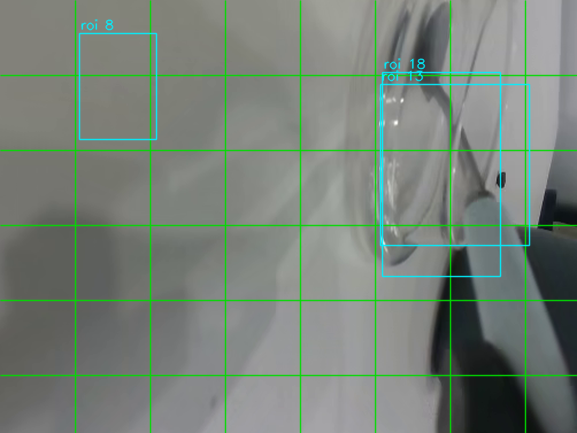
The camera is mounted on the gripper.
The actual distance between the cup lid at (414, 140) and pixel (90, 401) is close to 15 centimetres.
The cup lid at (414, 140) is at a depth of 23 centimetres.
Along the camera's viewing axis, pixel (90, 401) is 11 centimetres out.
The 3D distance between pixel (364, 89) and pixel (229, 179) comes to 6 centimetres.
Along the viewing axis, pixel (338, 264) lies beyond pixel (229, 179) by 6 centimetres.
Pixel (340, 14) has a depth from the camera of 16 centimetres.
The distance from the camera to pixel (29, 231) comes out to 9 centimetres.
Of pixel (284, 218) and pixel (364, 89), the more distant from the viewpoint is pixel (364, 89).
